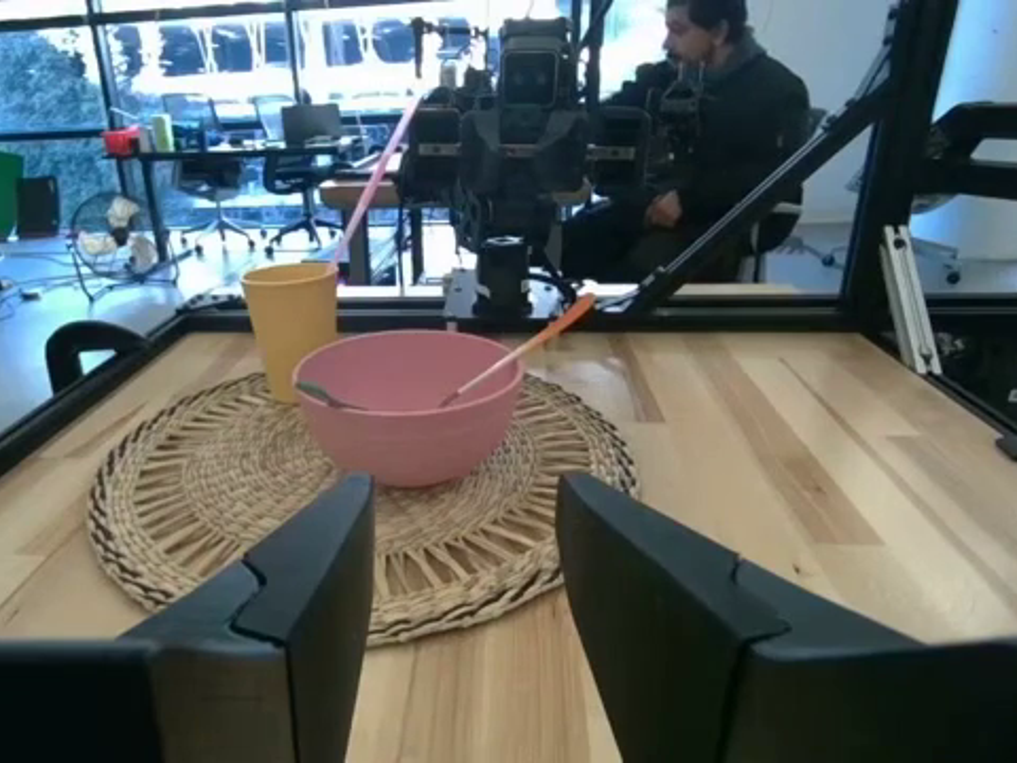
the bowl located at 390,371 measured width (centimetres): 13.0
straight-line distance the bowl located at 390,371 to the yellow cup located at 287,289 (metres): 0.104
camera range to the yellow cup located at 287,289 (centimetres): 53.2
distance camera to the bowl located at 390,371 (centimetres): 52.0
